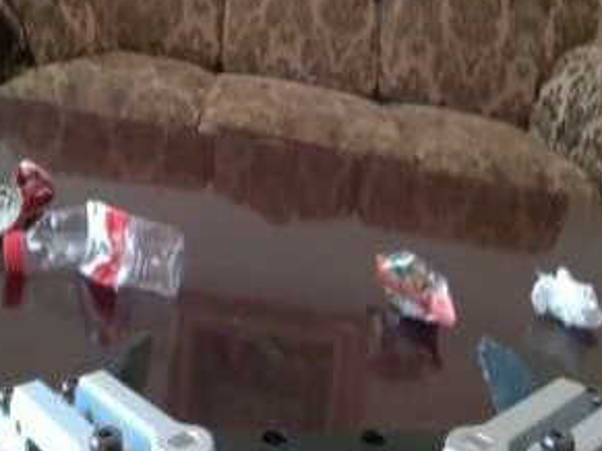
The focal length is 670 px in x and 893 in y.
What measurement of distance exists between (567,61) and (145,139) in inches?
61.53

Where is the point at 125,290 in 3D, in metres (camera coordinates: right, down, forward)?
(-0.191, 0.052, 0.730)

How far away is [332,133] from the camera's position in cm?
170.9

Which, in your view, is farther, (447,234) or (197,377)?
(447,234)

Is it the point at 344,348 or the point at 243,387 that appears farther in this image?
the point at 344,348

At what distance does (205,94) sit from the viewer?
186.8cm

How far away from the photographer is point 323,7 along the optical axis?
221.4cm

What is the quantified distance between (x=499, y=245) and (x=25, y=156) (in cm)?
74.7

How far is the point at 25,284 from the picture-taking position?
0.706 m

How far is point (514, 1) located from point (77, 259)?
6.143 ft

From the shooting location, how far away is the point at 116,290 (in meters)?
0.728

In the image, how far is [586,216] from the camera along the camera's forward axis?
51.05 inches

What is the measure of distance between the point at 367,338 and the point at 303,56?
155.7cm

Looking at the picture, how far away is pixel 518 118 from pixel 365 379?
177.4 centimetres

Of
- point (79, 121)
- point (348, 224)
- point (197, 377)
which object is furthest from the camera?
point (79, 121)

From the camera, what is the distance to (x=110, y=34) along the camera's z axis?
212.0cm

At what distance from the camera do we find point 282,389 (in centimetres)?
63.9

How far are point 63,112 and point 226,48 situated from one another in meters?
0.984

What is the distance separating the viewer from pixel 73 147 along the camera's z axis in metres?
1.112

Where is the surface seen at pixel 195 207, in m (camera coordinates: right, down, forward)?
(-0.154, -0.021, 0.977)

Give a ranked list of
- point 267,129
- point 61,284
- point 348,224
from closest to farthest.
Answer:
1. point 61,284
2. point 348,224
3. point 267,129

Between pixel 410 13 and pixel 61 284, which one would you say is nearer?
pixel 61 284

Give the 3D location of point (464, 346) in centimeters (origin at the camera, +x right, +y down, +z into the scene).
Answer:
(18.1, 9.8, 76.8)
